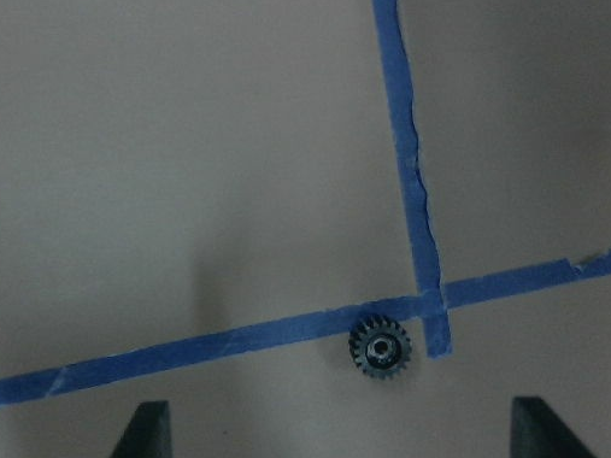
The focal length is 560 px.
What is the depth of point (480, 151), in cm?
20.7
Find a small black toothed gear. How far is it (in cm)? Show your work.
Position in the image: (380, 344)
Edge pixels: (362, 319), (397, 373)
Size in pixels = √((397 - 362)² + (373 - 319)²) = 64 px
Actual size ≈ 2.2 cm
Depth = focal length × actual size / size in pixels = 560 × 2.2 / 64 = 19.2 cm
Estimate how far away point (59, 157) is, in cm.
19.5
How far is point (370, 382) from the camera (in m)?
0.21
